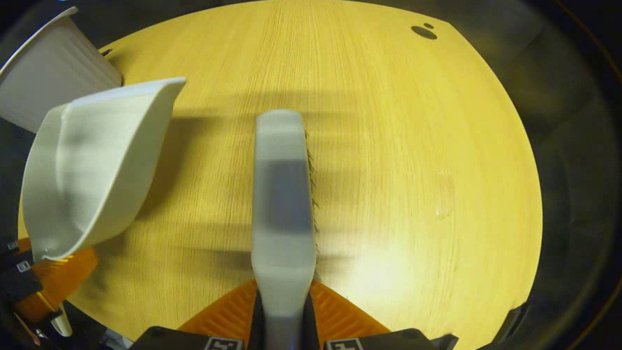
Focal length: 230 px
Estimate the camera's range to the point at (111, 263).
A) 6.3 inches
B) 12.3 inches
A
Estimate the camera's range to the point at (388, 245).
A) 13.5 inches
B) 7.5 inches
B
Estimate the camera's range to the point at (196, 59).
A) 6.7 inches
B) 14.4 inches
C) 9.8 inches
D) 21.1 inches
C
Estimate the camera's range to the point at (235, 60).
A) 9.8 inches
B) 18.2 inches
A
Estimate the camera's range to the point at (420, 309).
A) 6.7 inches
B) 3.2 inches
A
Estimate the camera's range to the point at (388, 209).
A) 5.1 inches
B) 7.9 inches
B
